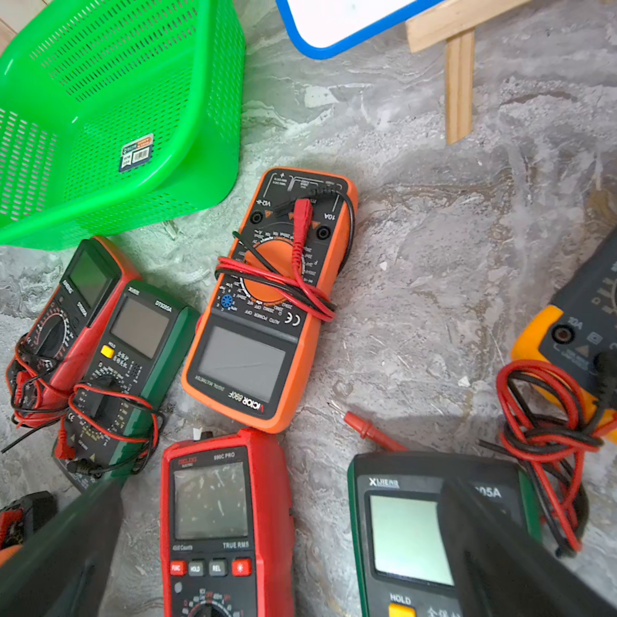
1. A tool is carried from the red multimeter at column 226, row 512 straight over to the dark green multimeter at column 396, row 528. Does it head left or right in the picture?
right
2. Which direction should a lid resting on the dark green multimeter at column 396, row 528 be shifted in the image to cover the red multimeter at column 226, row 512 instead, right or left?
left
